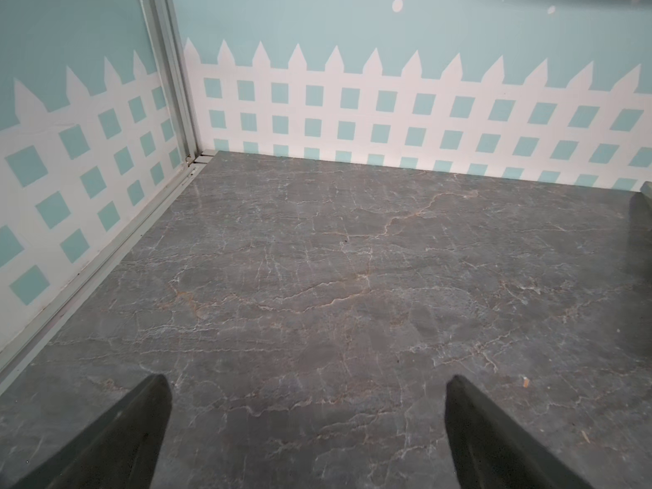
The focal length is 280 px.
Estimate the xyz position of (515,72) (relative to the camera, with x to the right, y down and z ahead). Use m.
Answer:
(0.279, -0.240, 0.428)

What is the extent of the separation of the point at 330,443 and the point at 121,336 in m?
0.188

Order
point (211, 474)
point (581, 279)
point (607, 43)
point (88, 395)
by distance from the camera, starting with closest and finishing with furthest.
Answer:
1. point (211, 474)
2. point (88, 395)
3. point (581, 279)
4. point (607, 43)

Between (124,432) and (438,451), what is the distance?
0.191 metres

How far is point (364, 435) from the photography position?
19.5 cm

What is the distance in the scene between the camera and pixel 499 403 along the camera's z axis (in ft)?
0.719

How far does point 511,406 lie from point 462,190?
0.301 meters

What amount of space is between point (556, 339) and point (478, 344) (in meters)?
0.073

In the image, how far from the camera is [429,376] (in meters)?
0.229

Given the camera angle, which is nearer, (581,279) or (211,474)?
(211,474)

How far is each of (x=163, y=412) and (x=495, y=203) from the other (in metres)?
0.459

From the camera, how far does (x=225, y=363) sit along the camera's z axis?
220mm

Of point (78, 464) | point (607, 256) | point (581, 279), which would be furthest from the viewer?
point (607, 256)

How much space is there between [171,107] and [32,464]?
1.541 ft

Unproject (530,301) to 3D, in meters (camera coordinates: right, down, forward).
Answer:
(0.199, 0.052, 0.293)

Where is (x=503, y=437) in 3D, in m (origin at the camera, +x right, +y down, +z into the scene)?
(0.043, 0.044, 0.073)

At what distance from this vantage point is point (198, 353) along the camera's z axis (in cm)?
22.3

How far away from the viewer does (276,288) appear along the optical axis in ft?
0.910

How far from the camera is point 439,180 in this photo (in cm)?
46.3

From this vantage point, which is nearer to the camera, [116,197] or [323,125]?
[116,197]

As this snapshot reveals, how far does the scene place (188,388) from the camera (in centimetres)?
20.3

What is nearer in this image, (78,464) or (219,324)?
(78,464)

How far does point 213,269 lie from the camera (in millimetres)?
288
